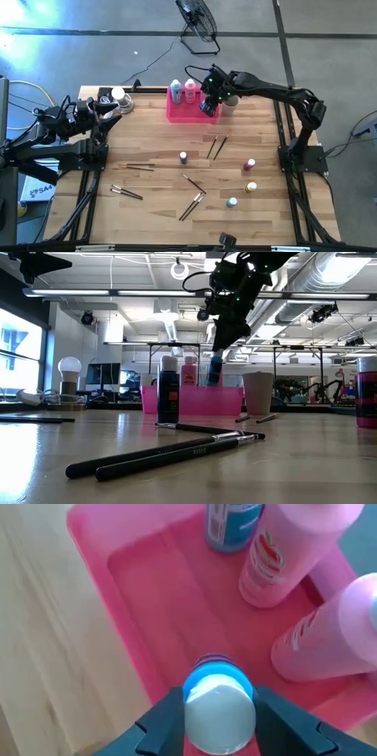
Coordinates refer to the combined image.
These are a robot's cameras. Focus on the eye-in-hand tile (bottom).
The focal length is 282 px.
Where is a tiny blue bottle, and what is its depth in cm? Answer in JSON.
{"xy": [217, 700], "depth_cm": 9.9}
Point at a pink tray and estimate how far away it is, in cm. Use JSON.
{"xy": [140, 588], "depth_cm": 28.4}
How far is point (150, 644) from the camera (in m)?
0.274
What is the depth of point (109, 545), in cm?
28.0
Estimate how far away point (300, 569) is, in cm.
19.3
